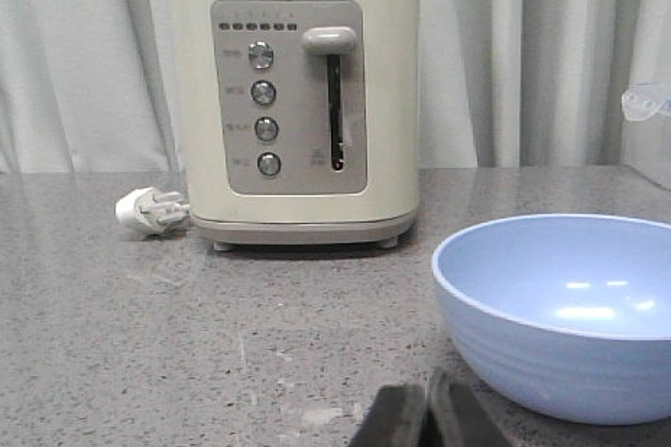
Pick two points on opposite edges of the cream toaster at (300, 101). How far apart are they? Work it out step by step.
Physical size ≈ 14.0 cm
Edge pixels: (180, 101), (417, 101)
Size in the image = 417 − 180 = 237 px
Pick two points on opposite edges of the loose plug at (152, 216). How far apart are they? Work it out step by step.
Physical size ≈ 3.3 cm
Edge pixels: (152, 187), (152, 235)
Size in the image = 235 − 187 = 48 px
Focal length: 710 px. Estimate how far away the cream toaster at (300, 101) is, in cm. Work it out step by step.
Depth = focal length × physical size ÷ size in the image = 710 × 14.0 ÷ 237 = 41.9 cm
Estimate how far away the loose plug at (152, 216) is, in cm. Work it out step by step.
Depth = focal length × physical size ÷ size in the image = 710 × 3.3 ÷ 48 = 48.8 cm
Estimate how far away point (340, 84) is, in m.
0.405
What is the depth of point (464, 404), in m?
0.111
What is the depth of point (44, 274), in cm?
42.9
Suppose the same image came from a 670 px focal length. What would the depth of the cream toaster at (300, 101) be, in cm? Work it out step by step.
Depth = focal length × physical size ÷ size in the image = 670 × 14.0 ÷ 237 = 39.6 cm
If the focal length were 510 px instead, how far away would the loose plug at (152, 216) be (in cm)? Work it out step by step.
Depth = focal length × physical size ÷ size in the image = 510 × 3.3 ÷ 48 = 35.1 cm
